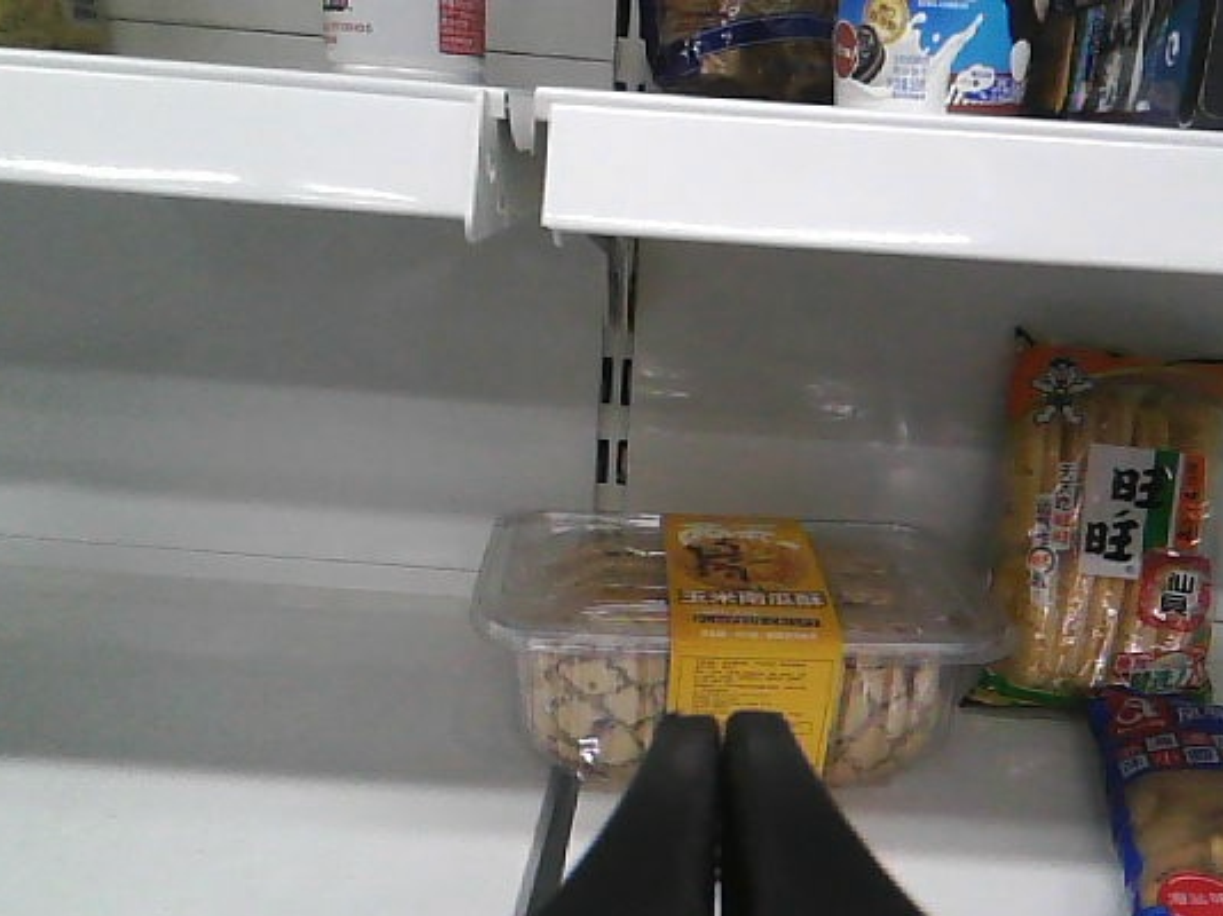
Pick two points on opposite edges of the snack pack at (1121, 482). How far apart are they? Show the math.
Actual size: about 17.7 cm
Edge pixels: (1100, 686), (1134, 358)
Apparent size = sqrt((1134 - 1100)^2 + (686 - 358)^2) = 330 px
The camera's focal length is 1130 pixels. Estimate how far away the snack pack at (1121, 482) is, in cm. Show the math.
Distance = focal length * actual size / apparent size = 1130 * 17.7 / 330 = 60.6 cm
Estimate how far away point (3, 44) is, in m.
0.49
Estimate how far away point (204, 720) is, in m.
0.55
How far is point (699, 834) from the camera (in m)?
0.09
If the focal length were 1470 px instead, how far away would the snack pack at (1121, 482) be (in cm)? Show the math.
Distance = focal length * actual size / apparent size = 1470 * 17.7 / 330 = 78.8 cm
